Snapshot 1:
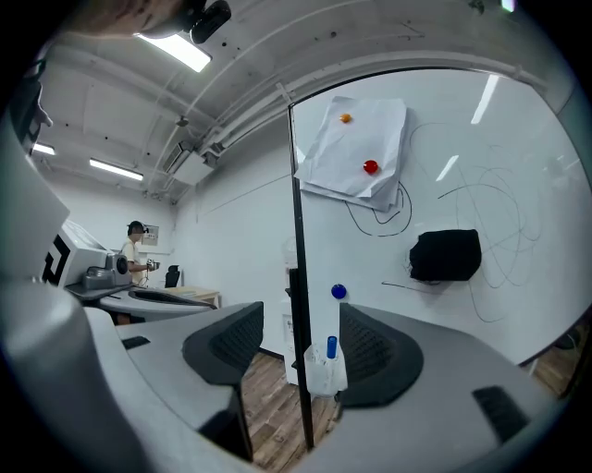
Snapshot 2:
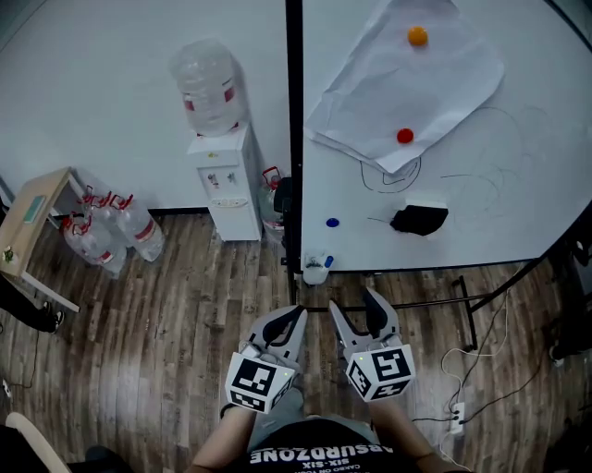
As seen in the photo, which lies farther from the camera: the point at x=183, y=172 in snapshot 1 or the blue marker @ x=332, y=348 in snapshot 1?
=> point at x=183, y=172 in snapshot 1
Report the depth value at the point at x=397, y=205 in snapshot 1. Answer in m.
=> 0.23
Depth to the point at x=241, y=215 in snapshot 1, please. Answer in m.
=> 1.88
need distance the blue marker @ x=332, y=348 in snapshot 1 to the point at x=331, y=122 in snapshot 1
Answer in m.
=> 0.52
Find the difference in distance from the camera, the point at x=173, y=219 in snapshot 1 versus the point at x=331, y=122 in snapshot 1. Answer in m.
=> 3.19
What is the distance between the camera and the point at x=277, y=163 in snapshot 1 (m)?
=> 1.71
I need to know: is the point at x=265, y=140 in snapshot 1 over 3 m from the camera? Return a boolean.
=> False
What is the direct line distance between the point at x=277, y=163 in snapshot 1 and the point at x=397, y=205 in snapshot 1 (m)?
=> 1.79
